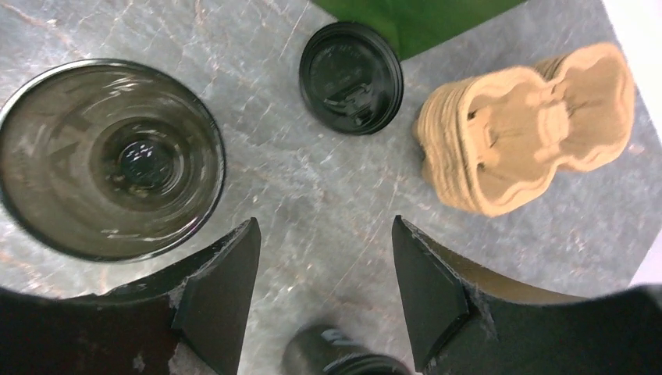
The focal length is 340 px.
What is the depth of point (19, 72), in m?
0.203
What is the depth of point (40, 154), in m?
0.141
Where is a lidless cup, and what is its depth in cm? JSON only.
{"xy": [109, 160], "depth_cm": 21.2}
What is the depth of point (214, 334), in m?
0.089
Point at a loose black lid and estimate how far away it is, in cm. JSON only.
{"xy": [351, 76], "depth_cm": 28.3}
